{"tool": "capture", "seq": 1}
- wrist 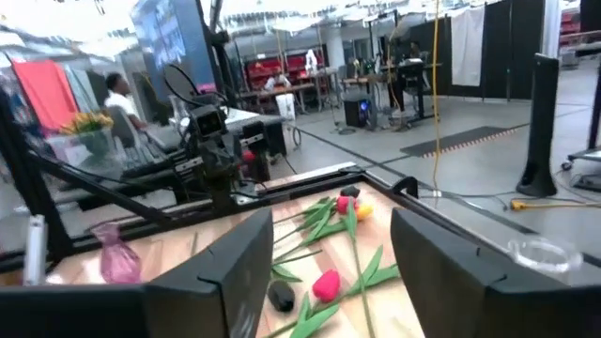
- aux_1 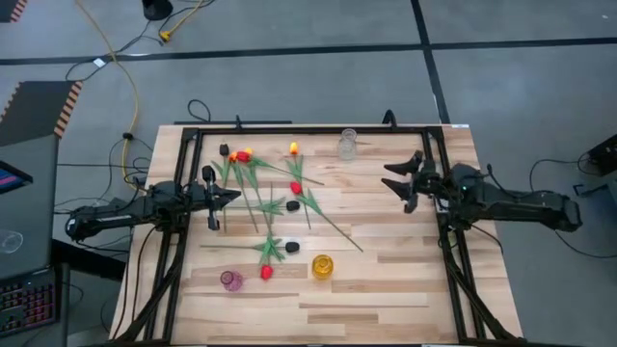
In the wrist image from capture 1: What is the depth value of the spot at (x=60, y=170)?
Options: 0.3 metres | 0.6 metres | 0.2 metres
0.6 metres
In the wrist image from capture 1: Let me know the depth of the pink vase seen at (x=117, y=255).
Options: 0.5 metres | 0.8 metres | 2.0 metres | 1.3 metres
0.5 metres
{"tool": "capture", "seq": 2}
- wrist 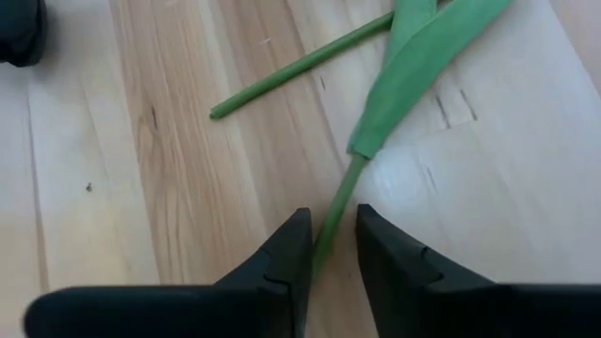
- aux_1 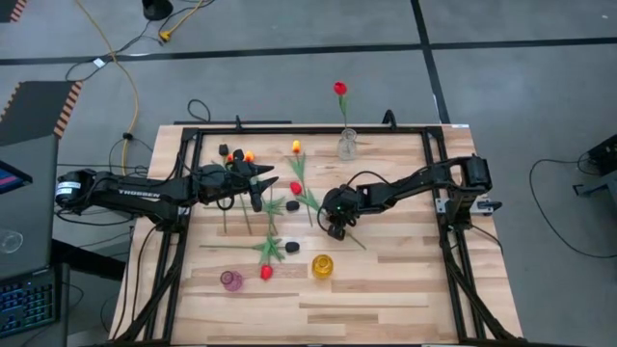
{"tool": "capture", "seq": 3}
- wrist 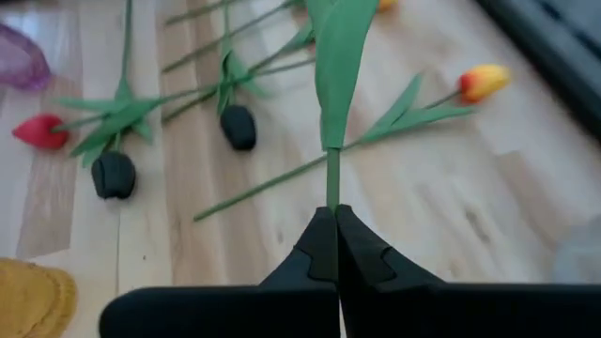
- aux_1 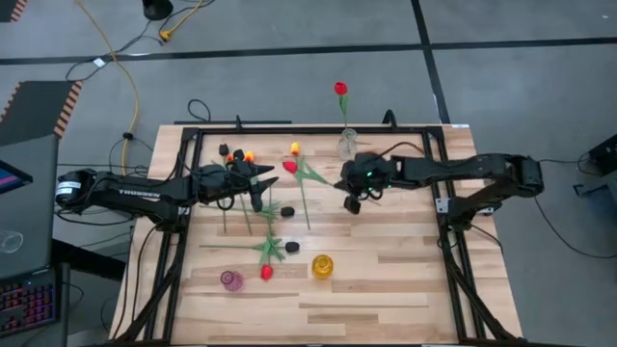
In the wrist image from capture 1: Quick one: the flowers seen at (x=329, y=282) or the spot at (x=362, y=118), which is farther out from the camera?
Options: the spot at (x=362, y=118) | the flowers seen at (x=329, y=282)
the spot at (x=362, y=118)
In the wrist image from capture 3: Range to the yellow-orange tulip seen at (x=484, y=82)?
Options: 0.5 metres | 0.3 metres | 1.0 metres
0.3 metres
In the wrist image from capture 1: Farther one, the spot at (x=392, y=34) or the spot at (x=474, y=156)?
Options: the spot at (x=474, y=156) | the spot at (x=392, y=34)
the spot at (x=392, y=34)
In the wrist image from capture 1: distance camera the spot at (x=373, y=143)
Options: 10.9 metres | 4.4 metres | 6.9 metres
4.4 metres
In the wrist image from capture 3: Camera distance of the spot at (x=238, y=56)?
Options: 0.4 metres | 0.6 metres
0.4 metres
